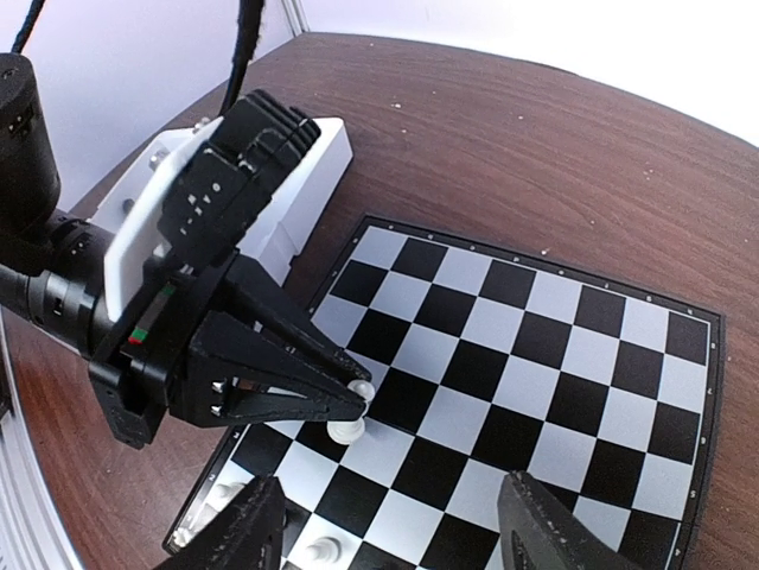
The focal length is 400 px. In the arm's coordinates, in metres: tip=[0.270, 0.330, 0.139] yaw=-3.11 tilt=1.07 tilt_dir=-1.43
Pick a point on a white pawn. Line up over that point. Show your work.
White pawn: at (325, 551)
Where the gripper would land: (433, 519)
Gap right in the picture ≈ -0.058 m
Gap up in the picture ≈ -0.017 m
Picture right, in the arm's axes = (cos(yaw), sin(yaw)) = (cos(-3.11), sin(-3.11)) = (-1.000, -0.032)
Picture up, in the arm's axes = (-sin(yaw), cos(yaw)) = (0.032, -1.000)
Move = gap right × picture right + gap up × picture up = -0.058 × (-1.000, -0.032) + (-0.017) × (0.032, -1.000) = (0.057, 0.019) m
New position = tip + move = (0.270, 0.330) + (0.057, 0.019) = (0.327, 0.349) m
Length of the move = √(0.057² + 0.019²) = 0.060 m
Lined up before the move (within 0.02 m)? 0.060 ≥ 0.02, so no
